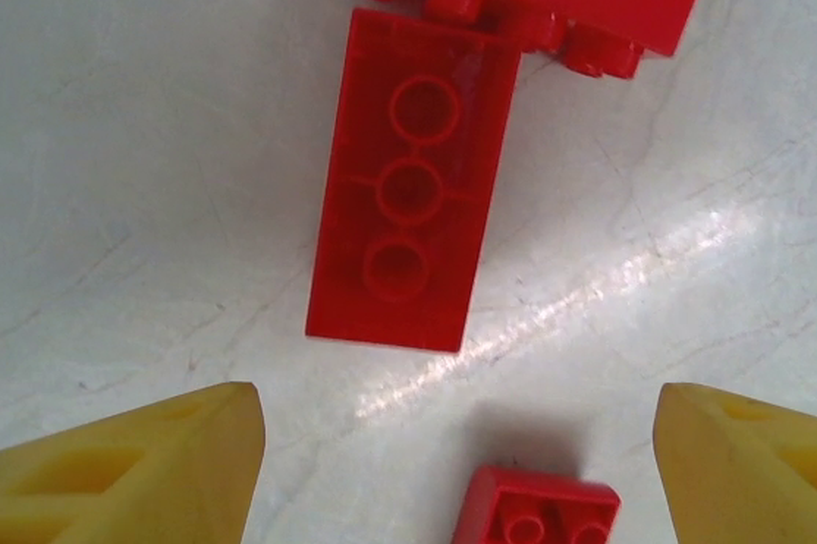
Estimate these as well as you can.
If a curtain were drawn across the photo starting from the left edge, would the small red brick at (539,509) be hidden before the centre is?
No.
Slicing the image top to bottom at a point between the small red brick at (539,509) and the long red brick at (412,195), would the small red brick at (539,509) be in the left or right half?
Right.
